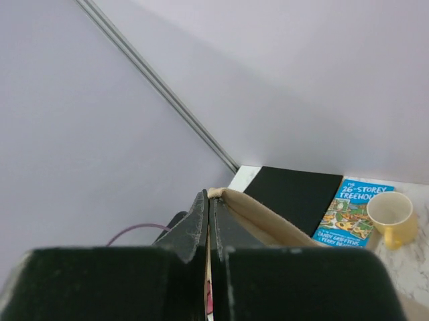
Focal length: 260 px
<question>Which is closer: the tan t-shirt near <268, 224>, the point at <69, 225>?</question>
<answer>The tan t-shirt near <268, 224> is in front.</answer>
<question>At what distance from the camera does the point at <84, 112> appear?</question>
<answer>It's roughly 78cm from the lens.</answer>
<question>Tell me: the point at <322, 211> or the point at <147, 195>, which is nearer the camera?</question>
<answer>Should be the point at <322, 211>.</answer>
